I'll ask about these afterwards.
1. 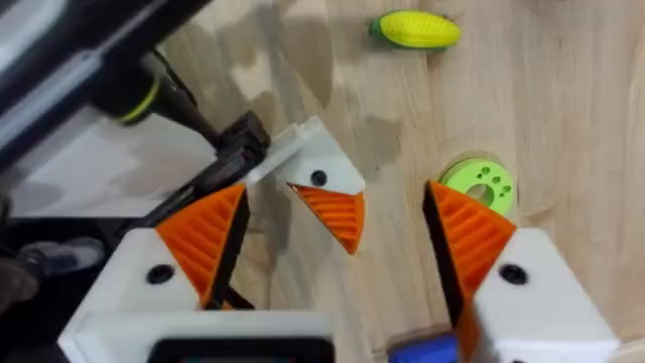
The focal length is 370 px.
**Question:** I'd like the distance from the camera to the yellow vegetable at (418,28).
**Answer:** 344 mm.

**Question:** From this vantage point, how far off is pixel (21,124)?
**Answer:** 84 mm.

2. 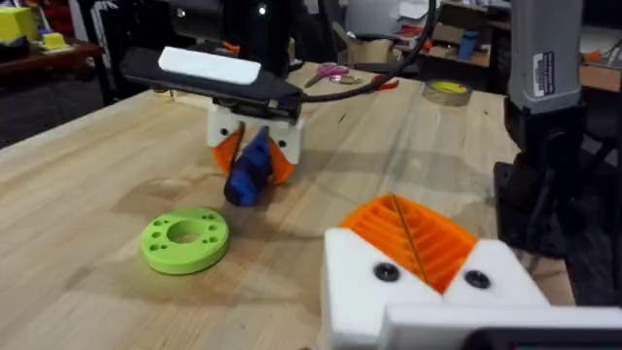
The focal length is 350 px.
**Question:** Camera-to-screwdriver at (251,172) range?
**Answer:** 448 mm.

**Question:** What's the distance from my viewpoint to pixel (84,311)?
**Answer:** 313 mm.

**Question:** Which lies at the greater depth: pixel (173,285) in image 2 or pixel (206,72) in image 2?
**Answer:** Pixel (173,285) in image 2.

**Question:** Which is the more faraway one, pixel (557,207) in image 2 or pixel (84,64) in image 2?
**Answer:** Pixel (84,64) in image 2.

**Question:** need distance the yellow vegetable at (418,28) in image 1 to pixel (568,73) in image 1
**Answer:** 195 mm.

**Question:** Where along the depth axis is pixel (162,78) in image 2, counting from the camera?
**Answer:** 286 mm.

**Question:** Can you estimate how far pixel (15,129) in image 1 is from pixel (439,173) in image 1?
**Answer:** 406 mm.

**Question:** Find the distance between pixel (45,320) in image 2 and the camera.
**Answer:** 304 mm.

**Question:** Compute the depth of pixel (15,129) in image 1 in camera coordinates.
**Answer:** 85 mm.

